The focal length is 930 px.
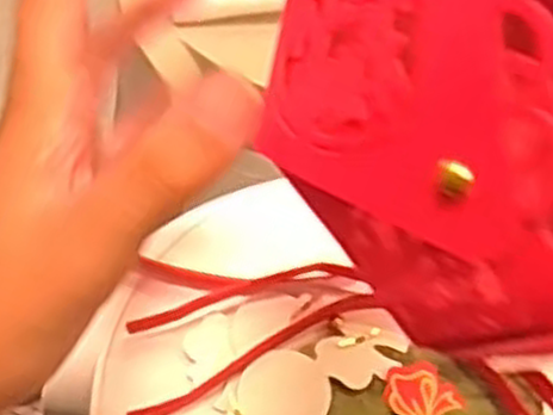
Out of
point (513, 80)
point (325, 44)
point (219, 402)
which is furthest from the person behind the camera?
point (219, 402)

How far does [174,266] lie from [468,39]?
0.286 metres

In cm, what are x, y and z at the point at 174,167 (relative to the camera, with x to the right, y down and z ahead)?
(-2.2, -0.9, 20.2)

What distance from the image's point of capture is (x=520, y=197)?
191 mm

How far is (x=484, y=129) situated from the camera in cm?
19.1

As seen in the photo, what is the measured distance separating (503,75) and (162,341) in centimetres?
28.0

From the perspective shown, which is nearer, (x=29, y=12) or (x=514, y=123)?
(x=514, y=123)

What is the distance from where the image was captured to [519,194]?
191 mm

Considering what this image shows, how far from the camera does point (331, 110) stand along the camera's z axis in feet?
0.703

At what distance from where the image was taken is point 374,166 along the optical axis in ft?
0.689

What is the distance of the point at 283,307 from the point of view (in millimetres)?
451

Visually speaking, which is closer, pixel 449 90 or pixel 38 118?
pixel 449 90

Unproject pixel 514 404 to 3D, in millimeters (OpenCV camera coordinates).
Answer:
(107, 89, 431)

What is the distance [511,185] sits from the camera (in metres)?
0.191

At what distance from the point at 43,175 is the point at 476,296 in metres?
0.106

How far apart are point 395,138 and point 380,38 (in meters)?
0.022

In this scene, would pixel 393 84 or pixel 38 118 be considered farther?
pixel 38 118

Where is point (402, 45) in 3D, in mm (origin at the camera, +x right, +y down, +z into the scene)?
(26, -34, 201)

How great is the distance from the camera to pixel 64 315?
21.7 centimetres

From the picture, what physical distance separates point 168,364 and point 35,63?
0.227 meters

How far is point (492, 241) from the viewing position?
0.650ft

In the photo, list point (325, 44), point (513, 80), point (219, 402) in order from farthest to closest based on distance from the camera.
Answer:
point (219, 402) > point (325, 44) > point (513, 80)

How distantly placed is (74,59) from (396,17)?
0.084m
